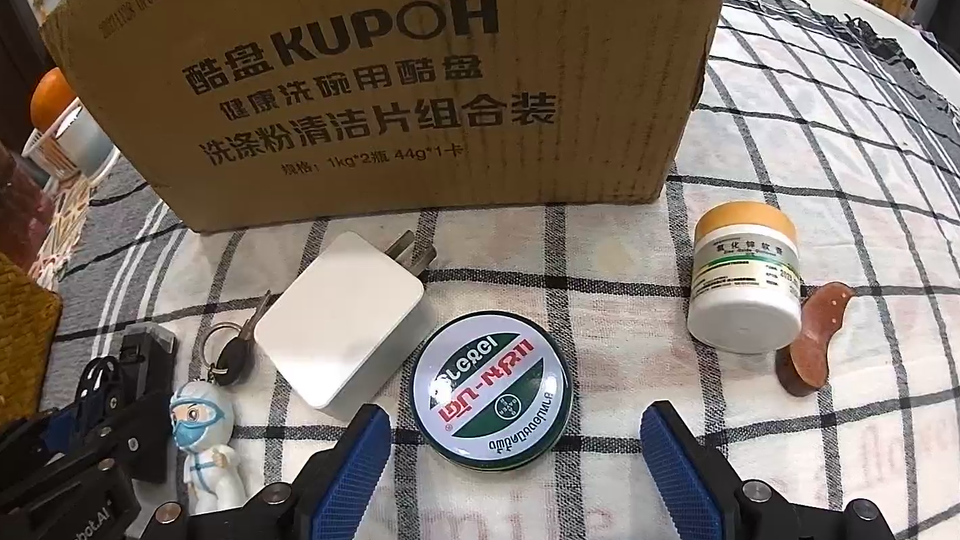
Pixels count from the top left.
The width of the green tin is 4.6 centimeters.
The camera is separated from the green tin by 11.5 centimeters.
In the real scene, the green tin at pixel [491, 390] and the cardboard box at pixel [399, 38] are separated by 10.0 centimeters, point to point.
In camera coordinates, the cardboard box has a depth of 9.0 centimeters.
